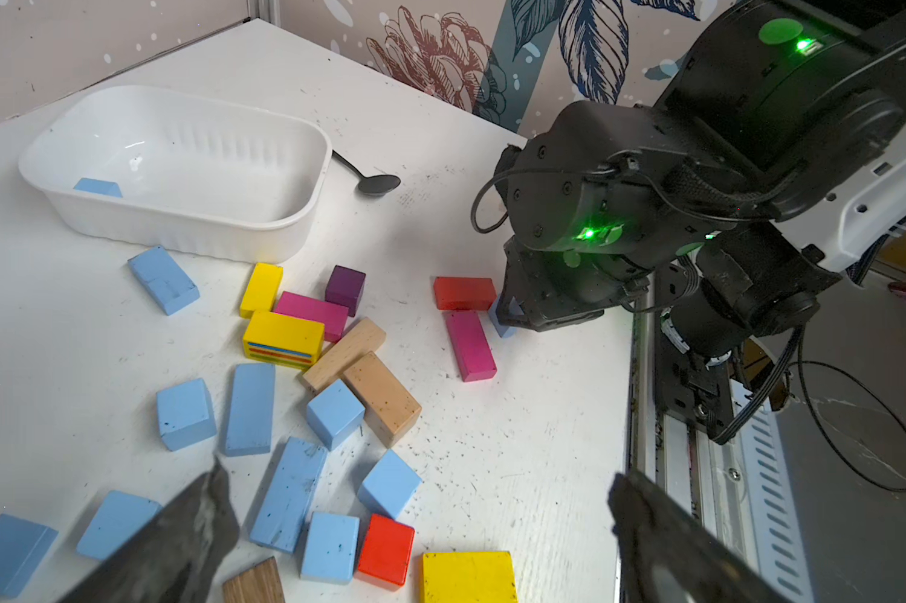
Question: Would a photo of the red block near x=386, y=553 taken from the same distance as one of the white ribbed plastic tub near x=217, y=168 show it larger?
Answer: no

Question: Would the white ribbed plastic tub near x=217, y=168 get closer to the centre if the camera's view shifted right?
Answer: no

Question: Which would need the larger protective sleeve, the red block near x=386, y=553 or the white ribbed plastic tub near x=217, y=168?
Answer: the white ribbed plastic tub

